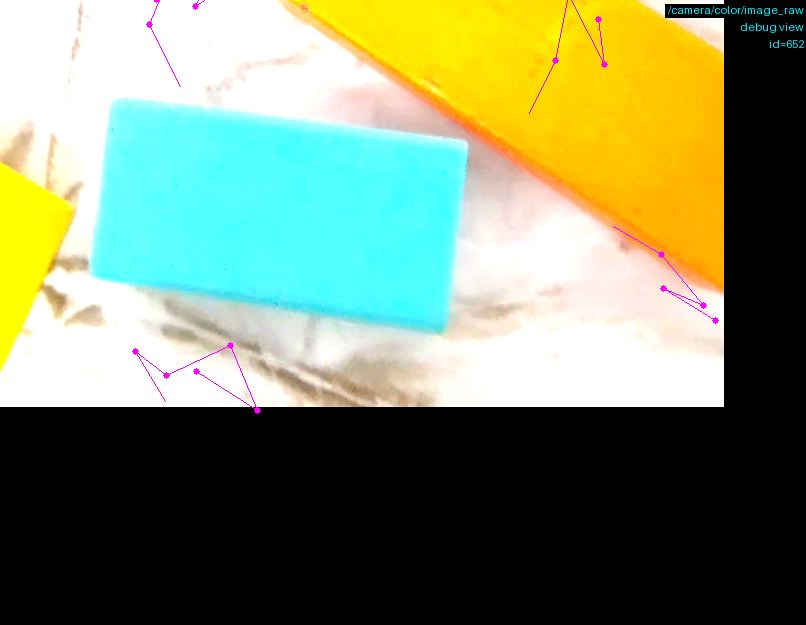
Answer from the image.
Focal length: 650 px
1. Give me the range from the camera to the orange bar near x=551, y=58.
102 millimetres.
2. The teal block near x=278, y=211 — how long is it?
59 millimetres.
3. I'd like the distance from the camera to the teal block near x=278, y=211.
105 millimetres.
